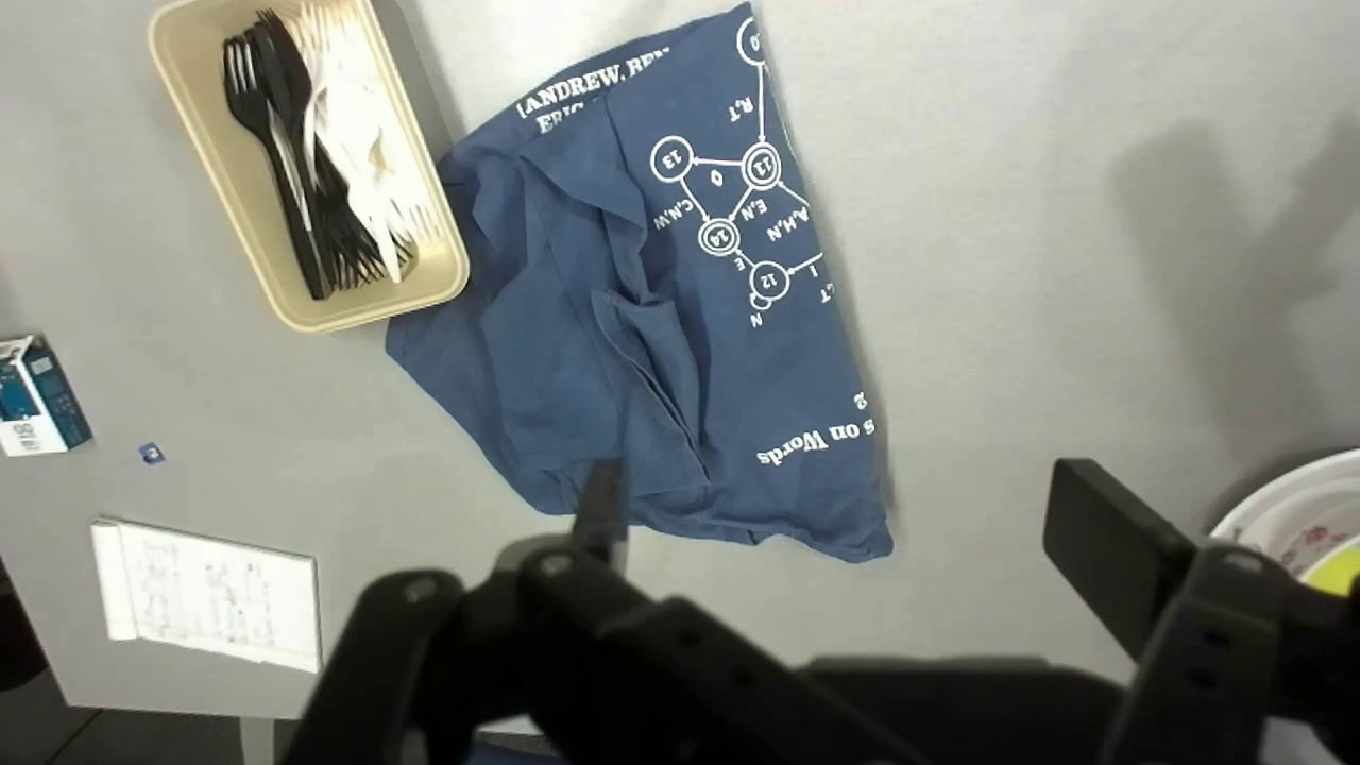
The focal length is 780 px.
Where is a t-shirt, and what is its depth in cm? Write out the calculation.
Pixel: (659, 298)
Endpoints: (540, 84), (681, 536)
Span in the image = sqrt((681 - 540)**2 + (536 - 84)**2) = 473 px
Actual span ~ 35.6 cm
Distance from the camera = focal length * actual span / span in the image = 780 * 35.6 / 473 = 58.7 cm
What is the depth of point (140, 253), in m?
0.61
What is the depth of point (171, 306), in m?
0.62
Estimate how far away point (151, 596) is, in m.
0.75
